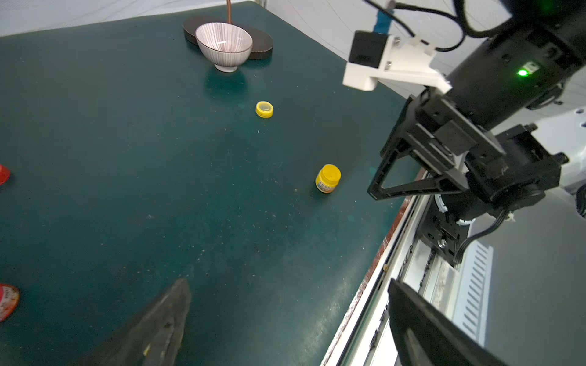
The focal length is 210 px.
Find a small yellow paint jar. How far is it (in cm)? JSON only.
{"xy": [328, 177], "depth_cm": 31.0}
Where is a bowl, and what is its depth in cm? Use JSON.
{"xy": [224, 41], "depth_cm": 44.9}
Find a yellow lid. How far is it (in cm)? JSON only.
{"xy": [263, 105], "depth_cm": 39.7}
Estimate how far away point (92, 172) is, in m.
0.27
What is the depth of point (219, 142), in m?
0.34
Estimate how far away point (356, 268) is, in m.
0.27
